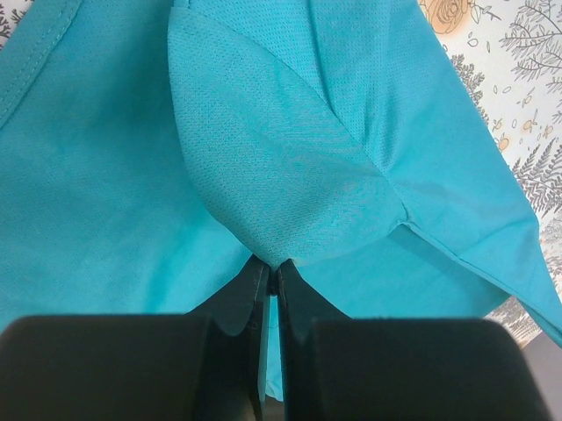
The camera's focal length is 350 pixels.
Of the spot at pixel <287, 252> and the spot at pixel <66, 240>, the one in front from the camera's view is the spot at pixel <287, 252>.
